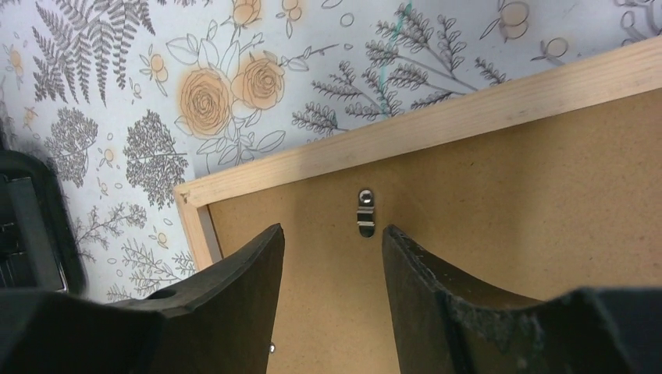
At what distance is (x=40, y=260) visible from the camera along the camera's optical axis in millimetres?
258

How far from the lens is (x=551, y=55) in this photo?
12.7 cm

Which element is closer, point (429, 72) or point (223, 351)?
point (223, 351)

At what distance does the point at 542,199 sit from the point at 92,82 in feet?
0.921

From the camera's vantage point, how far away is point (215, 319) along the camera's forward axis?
0.218 feet

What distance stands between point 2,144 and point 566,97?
1.344ft

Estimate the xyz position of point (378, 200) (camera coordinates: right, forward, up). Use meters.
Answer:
(0.020, 0.155, -0.004)

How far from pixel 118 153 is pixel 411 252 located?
222mm

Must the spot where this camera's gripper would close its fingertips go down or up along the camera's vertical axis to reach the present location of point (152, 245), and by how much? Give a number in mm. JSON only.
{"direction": "down", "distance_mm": 20}

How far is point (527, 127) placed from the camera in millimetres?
126

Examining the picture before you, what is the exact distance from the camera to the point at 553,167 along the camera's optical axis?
0.126 metres

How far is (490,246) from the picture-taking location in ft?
0.456

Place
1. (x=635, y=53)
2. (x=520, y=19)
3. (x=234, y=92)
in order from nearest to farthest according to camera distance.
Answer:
(x=635, y=53) < (x=520, y=19) < (x=234, y=92)

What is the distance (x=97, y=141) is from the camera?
0.241 metres

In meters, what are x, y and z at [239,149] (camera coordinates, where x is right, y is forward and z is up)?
(-0.054, 0.192, 0.024)

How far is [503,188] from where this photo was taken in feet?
0.437

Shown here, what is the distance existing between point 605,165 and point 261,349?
0.133 metres

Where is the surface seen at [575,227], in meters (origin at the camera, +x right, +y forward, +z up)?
(0.092, 0.127, -0.014)

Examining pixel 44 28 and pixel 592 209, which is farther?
pixel 44 28

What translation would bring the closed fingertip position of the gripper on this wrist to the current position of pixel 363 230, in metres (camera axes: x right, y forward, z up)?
(0.014, 0.010, 0.000)

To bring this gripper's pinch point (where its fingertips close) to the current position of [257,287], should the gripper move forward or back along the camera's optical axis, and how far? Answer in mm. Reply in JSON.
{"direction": "back", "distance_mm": 51}

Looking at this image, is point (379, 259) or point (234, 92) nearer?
point (379, 259)

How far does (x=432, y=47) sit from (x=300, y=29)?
0.065 metres

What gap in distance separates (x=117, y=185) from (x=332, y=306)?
0.180 m

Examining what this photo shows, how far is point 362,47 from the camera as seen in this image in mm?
154

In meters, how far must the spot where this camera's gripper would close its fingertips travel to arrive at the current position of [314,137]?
0.052

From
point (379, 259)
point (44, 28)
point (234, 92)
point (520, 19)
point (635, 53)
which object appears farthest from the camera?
point (44, 28)
